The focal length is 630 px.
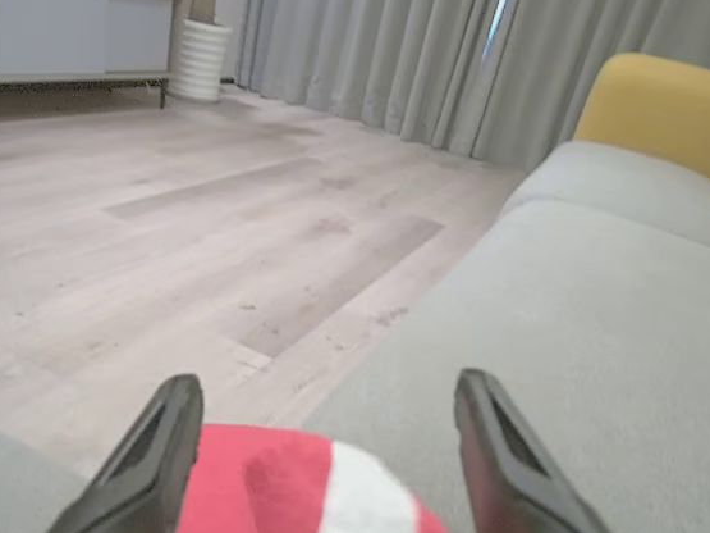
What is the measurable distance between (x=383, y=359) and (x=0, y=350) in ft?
2.44

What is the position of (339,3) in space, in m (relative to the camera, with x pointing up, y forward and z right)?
(1.386, 3.527, -0.086)

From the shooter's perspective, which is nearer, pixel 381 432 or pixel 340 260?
pixel 381 432

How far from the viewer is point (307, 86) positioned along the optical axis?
3.70 meters

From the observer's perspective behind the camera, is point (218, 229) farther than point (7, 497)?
Yes

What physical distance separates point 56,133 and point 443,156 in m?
1.85

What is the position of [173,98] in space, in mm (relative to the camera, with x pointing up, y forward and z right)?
(816, 3148, -889)

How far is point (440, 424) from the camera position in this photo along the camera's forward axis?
0.48 metres

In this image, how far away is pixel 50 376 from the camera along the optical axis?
38.31 inches

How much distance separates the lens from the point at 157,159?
2183 millimetres

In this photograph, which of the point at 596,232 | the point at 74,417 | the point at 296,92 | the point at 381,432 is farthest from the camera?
the point at 296,92

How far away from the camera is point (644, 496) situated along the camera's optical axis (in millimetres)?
447

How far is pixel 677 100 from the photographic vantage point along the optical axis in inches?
90.18

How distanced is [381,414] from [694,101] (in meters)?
2.21

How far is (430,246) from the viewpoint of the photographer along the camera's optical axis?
6.462 feet

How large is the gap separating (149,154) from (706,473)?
206.3 cm

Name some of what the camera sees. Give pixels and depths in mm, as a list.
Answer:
- wooden floor (12,215): 1495 mm

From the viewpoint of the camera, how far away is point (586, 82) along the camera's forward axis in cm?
319.1
